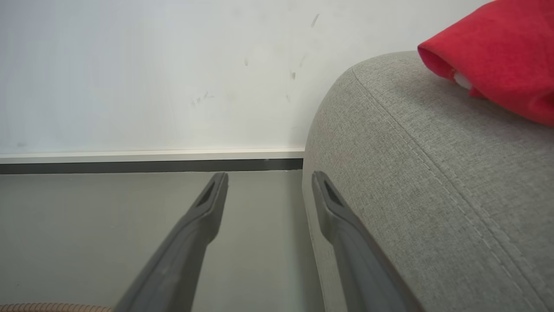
Between the pale wall at pixel (152, 73) and the red cloth at pixel (497, 56), the object deeper in the scene is the pale wall.
The estimated depth of the seat at pixel (411, 173) from the camera is 132 mm.
The distance from the seat at pixel (411, 173) to pixel (482, 207) is 40 mm.
